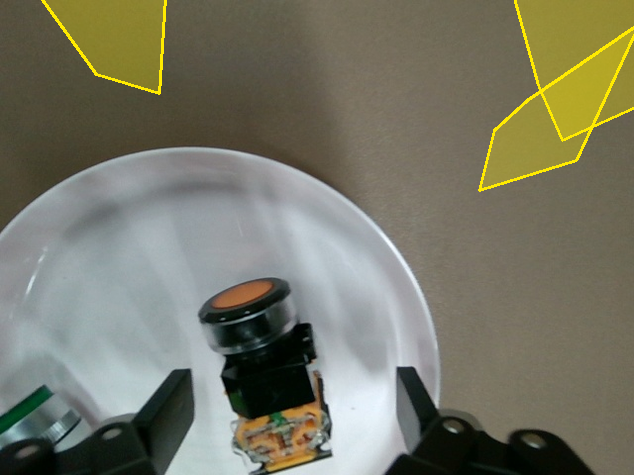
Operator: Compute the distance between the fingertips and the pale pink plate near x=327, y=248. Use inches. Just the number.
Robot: 2.3
